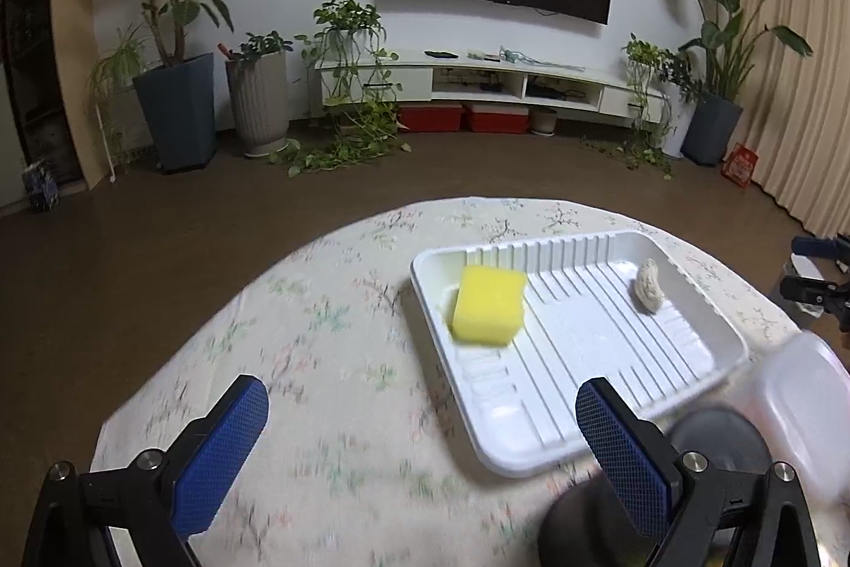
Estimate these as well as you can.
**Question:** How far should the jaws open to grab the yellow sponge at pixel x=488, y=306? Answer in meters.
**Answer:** 0.06 m.

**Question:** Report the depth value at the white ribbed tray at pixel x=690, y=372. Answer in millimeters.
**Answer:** 257 mm.

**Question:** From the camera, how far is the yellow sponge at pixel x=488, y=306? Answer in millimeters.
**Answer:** 277 mm.

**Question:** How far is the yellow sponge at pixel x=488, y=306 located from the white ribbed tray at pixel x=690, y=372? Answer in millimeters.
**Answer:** 195 mm.

